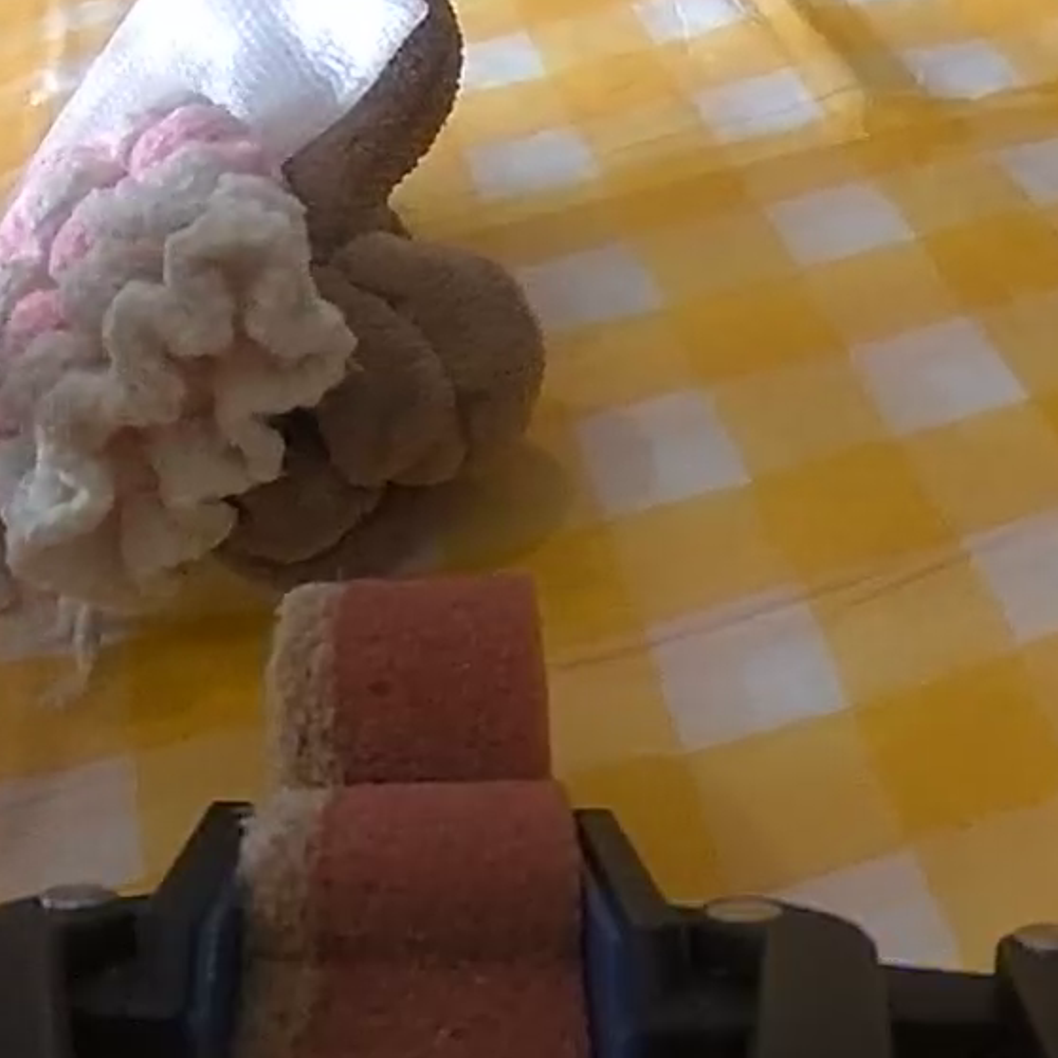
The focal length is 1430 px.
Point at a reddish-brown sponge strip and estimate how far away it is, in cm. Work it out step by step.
Location: (389, 679)
Edges: (270, 686), (543, 676)
Size in the image = √((543 - 270)² + (686 - 676)²) = 273 px
Real size ≈ 2.9 cm
Depth = focal length × real size / size in the image = 1430 × 2.9 / 273 = 15.2 cm
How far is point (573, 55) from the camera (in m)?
0.394
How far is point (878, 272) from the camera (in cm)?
31.0
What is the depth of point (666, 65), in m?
0.382
